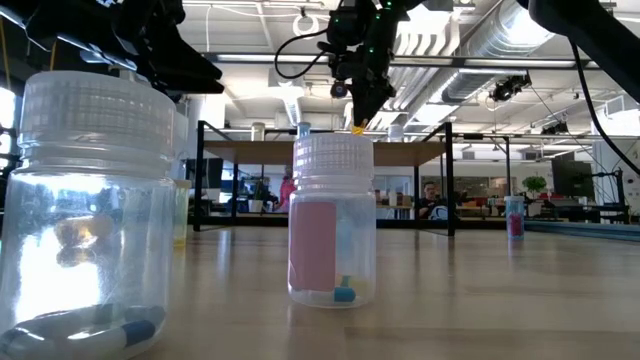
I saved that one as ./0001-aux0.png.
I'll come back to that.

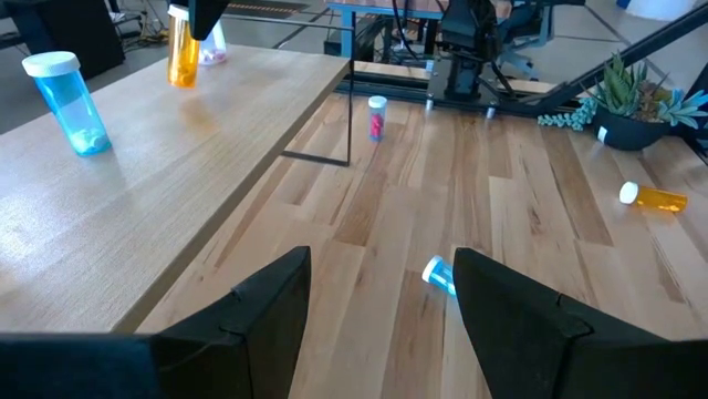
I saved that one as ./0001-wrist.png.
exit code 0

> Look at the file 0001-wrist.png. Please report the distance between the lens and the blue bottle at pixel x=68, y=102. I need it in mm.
222 millimetres
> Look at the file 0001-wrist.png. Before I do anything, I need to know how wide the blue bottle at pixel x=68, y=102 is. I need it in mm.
24 millimetres
